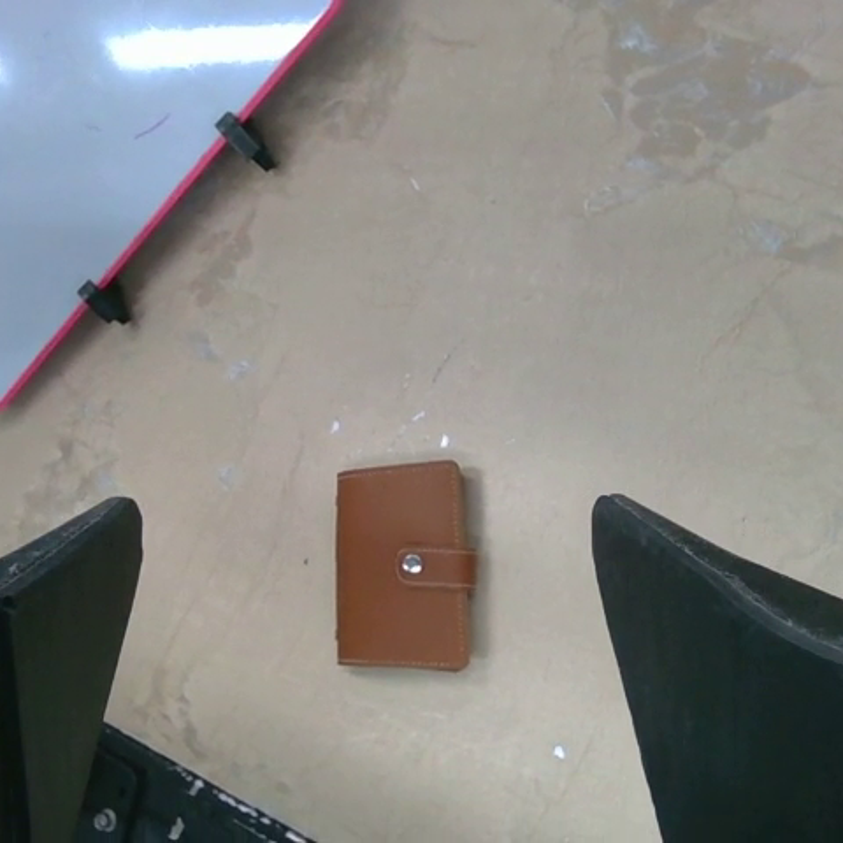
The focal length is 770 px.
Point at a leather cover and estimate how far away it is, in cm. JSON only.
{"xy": [403, 605], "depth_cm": 39.1}
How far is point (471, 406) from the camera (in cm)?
41.1
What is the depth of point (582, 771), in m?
0.355
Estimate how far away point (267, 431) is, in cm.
47.5
